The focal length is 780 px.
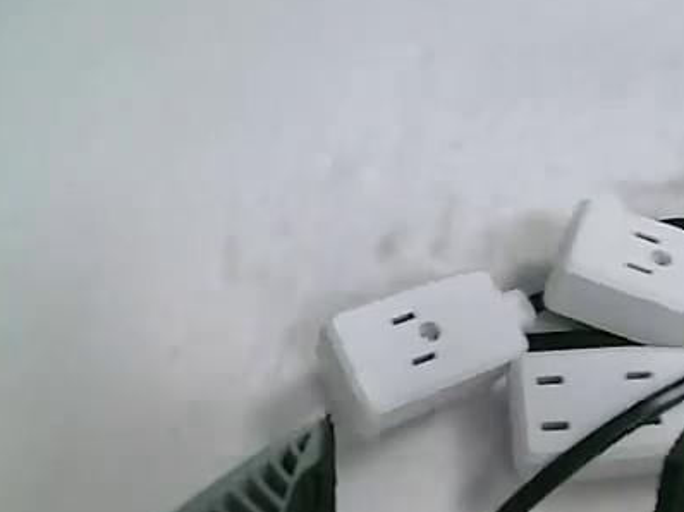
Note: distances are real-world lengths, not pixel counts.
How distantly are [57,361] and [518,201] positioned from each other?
0.427ft

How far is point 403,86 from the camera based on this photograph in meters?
0.231

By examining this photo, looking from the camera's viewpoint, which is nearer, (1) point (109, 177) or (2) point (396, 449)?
(2) point (396, 449)

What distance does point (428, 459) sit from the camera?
18.7cm

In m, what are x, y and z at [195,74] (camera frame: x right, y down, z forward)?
(-0.045, -0.055, 0.241)

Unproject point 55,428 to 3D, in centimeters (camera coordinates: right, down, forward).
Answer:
(-7.3, 4.4, 20.1)

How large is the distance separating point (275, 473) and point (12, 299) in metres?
0.137

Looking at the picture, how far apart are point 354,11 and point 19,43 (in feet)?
0.351

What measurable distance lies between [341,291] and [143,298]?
0.176 feet

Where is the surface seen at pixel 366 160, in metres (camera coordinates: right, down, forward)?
(0.007, -0.027, 0.222)

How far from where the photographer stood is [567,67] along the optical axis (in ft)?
0.744

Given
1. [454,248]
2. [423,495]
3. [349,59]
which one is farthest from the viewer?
[349,59]

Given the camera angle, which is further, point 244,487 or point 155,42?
point 155,42

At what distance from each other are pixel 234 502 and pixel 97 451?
107mm

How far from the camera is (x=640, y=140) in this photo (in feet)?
0.703

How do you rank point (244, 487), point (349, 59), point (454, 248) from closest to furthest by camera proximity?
1. point (244, 487)
2. point (454, 248)
3. point (349, 59)

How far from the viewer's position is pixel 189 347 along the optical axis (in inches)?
8.09

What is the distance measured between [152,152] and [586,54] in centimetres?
13.0

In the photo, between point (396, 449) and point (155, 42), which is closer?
point (396, 449)

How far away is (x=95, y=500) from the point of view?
19.2 cm

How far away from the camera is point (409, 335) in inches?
6.79

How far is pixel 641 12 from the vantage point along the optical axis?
231 mm

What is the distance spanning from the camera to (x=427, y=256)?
0.683 ft
